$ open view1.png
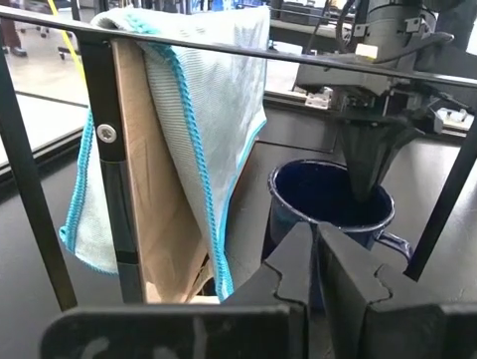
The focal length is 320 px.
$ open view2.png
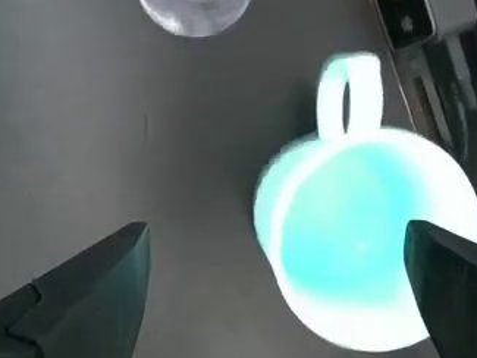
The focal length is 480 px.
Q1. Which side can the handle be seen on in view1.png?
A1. right

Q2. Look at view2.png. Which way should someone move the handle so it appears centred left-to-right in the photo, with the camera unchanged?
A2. left

